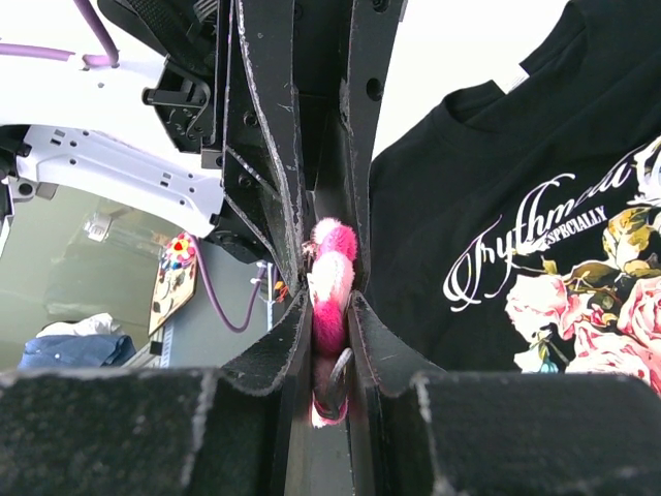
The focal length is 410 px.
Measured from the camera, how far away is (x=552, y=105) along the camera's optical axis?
35.9 cm

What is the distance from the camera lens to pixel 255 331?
601mm

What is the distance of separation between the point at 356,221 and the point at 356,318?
0.055 m

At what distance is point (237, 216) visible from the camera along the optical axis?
47.6 cm

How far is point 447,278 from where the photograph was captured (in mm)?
371

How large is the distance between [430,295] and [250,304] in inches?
13.37

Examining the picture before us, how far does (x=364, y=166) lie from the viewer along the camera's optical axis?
0.524ft

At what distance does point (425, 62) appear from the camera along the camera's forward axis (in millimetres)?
531

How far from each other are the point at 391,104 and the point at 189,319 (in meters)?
0.554

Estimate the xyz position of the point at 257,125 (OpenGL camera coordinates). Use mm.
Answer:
(-35, 56, -181)

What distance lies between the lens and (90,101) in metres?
0.306

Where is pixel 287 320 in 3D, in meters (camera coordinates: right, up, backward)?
(-0.013, -0.019, -0.108)

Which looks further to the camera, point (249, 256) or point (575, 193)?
point (249, 256)

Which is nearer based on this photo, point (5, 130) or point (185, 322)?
point (5, 130)

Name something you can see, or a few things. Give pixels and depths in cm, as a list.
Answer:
- brooch (331, 290): 11.8 cm
- garment (475, 176): 39.6 cm

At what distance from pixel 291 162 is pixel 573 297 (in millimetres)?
249

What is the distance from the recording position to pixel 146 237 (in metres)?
1.020

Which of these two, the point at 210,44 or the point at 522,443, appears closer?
the point at 522,443
